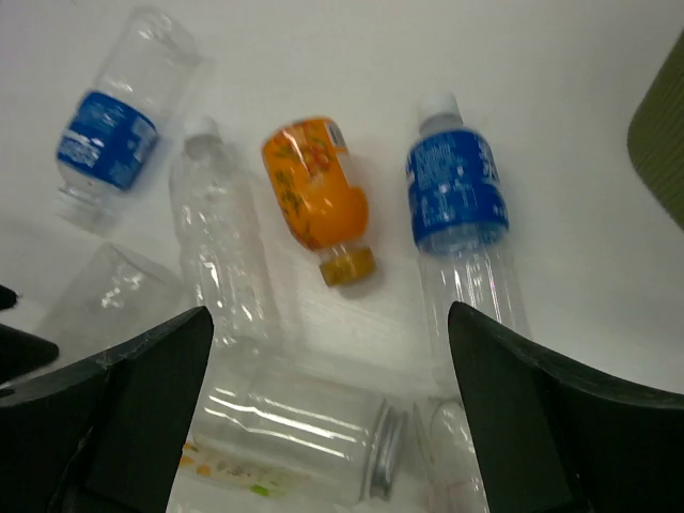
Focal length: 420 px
Of the two objects the metal-coloured cap @ (384, 453) and the orange bottle @ (315, 192), which is at the greater distance from the gripper's fingertips? Answer: The orange bottle
Answer right or left: where is the orange bottle @ (315, 192) relative to the blue-labelled bottle @ (460, 203) in the photo? Answer: Left
gripper goes 84 mm forward, fingertips short of the blue-labelled bottle @ (460, 203)? Answer: Yes
Compared to the metal-coloured cap @ (384, 453), is the blue-labelled bottle @ (460, 203) down or up on screen? Answer: Up
